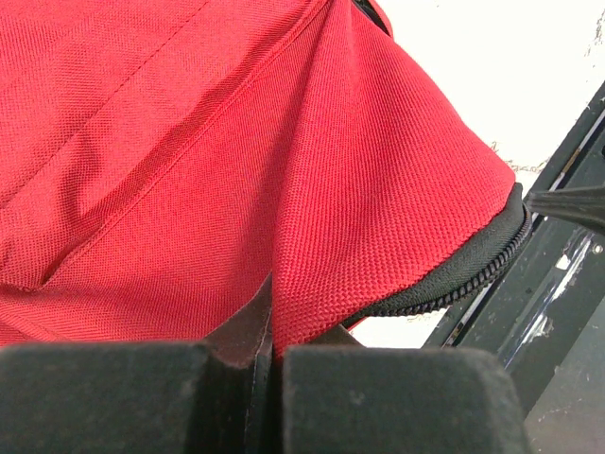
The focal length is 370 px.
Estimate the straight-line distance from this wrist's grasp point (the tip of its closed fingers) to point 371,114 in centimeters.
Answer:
7.6

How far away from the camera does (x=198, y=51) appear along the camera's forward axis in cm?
22.7

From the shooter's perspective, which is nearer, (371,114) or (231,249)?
(371,114)

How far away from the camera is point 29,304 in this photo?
216 millimetres

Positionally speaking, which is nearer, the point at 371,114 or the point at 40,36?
the point at 371,114

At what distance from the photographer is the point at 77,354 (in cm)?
3.3

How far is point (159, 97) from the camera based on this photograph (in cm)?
22.8

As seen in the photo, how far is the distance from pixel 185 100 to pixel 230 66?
0.04 m

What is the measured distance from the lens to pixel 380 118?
151 mm

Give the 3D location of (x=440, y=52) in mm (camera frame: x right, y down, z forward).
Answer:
(124, -164, 336)

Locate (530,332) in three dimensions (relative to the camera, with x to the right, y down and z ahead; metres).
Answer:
(0.241, 0.108, 0.391)

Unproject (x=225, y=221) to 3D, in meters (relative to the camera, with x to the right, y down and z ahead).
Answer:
(-0.048, -0.006, 0.225)

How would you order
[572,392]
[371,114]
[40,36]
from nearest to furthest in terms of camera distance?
[371,114], [40,36], [572,392]

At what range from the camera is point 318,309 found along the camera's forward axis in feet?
0.32

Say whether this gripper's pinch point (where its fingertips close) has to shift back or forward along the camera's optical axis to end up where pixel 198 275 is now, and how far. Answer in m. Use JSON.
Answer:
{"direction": "forward", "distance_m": 0.068}

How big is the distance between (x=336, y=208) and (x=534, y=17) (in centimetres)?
37.5

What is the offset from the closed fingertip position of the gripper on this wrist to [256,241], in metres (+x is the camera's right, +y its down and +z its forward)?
(-0.021, -0.013, 0.064)

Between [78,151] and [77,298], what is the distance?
87 millimetres

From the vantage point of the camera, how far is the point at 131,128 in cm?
22.6

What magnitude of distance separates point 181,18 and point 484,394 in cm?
25.6

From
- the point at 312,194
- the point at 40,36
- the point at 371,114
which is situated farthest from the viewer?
the point at 40,36

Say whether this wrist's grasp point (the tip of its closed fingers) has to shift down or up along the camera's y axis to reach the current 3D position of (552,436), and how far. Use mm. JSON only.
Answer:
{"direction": "down", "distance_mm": 212}

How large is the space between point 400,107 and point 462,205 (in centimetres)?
5.7

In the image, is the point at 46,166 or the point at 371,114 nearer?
the point at 371,114

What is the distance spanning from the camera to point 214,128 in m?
0.24

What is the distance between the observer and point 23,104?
21.2cm

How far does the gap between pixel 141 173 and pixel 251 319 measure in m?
0.17
